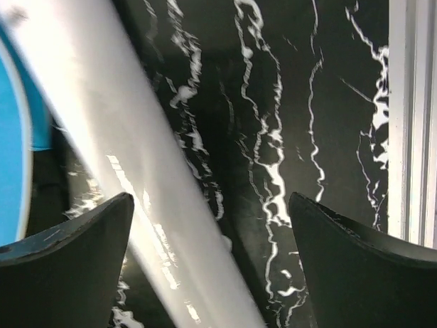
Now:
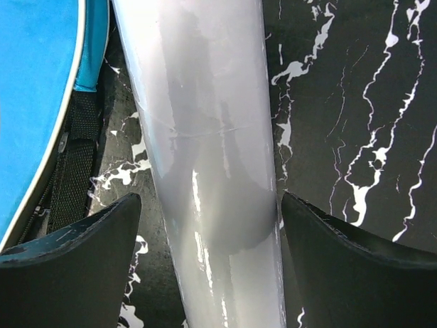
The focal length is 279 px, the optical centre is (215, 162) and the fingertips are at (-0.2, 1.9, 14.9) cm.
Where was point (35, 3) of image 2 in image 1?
out of view
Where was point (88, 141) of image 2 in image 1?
[54, 184]
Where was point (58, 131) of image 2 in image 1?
[29, 183]
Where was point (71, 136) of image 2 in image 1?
[39, 183]
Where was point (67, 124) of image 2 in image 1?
[34, 176]
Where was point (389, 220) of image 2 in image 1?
[305, 185]
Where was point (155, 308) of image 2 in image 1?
[147, 308]
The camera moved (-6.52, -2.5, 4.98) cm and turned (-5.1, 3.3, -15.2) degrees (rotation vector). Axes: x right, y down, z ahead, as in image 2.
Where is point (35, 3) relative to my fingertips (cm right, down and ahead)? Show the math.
In image 1: out of view, so can't triangulate
Depth by eye ≈ 13.2 cm
Right of the camera = (x - centre x) × depth / focal length = (35 - 215) × 13.2 / 279 = -8.5 cm
Down from the camera = (y - centre y) × depth / focal length = (3 - 162) × 13.2 / 279 = -7.5 cm
From the fingertips = (right, down, depth) - fingertips = (-8.5, -7.5, 13.2) - (-0.2, 1.9, 14.9) = (-8.3, -9.4, -1.7) cm
Between the fingers? no
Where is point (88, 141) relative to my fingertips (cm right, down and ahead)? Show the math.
In image 1: (54, 184)
Lens distortion: small
With the camera's turn undone = (54, 184) rotated by (5.1, -3.3, 15.2) degrees = (34, 113)
Shift in x = 34 - 88 = -54 px
Pixels from centre = 34 - 215 = -181 px
Depth = (focal length × move right - pixels from centre × move ahead) / shift = (279 × (-6.52) - (-181) × 4.98) / (-54) = (-1819.08 - (-901.38)) / (-54) = -917.7 / (-54) = 17.0 cm
Right of the camera = (x - centre x) × depth / focal length = (88 - 215) × 17.0 / 279 = -7.7 cm
Down from the camera = (y - centre y) × depth / focal length = (141 - 162) × 17.0 / 279 = -1.3 cm
From the fingertips = (right, down, depth) - fingertips = (-7.7, -1.3, 17.0) - (-0.2, 1.9, 14.9) = (-7.5, -3.2, 2.1) cm
Between the fingers? no
